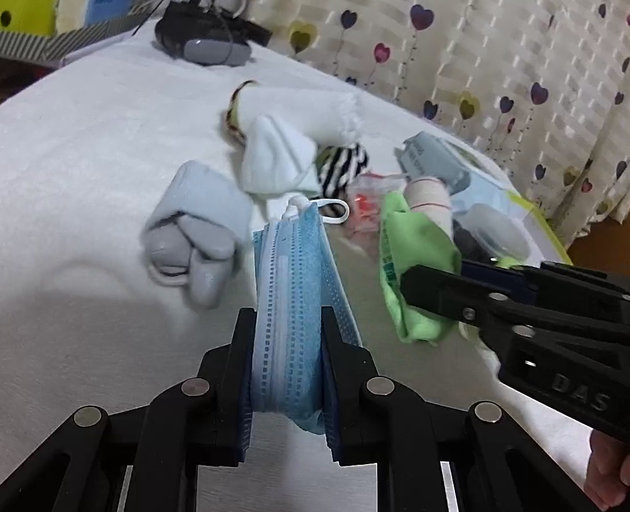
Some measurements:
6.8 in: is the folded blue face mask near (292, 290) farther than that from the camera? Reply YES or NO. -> NO
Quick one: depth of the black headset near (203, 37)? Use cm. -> 39.2 cm
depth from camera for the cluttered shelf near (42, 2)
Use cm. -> 28.2 cm
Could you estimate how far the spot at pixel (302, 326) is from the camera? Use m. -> 0.100 m
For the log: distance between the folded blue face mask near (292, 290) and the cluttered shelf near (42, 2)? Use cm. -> 53.6 cm
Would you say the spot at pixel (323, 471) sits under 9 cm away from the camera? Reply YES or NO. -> NO
